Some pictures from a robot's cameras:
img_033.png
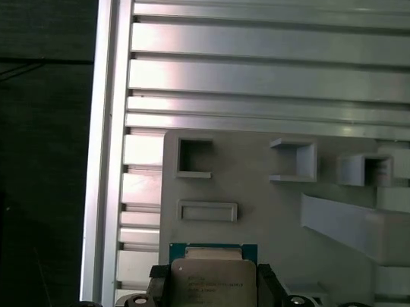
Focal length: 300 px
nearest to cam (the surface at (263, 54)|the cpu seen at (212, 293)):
cpu seen at (212, 293)
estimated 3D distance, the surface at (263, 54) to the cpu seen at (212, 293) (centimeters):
25
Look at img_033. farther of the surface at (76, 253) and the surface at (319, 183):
surface at (76, 253)
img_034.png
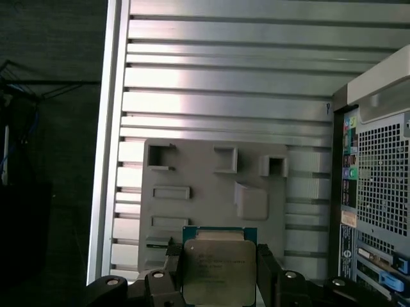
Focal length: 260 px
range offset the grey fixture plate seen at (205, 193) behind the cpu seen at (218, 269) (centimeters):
24
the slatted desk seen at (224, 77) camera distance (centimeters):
40
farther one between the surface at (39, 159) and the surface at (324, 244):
surface at (39, 159)
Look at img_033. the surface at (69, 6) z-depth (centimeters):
120
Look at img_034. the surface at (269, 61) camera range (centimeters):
40
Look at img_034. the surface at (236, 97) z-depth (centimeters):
40
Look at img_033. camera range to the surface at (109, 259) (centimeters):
30
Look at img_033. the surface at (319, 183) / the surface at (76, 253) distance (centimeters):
108
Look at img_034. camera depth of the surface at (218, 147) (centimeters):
35
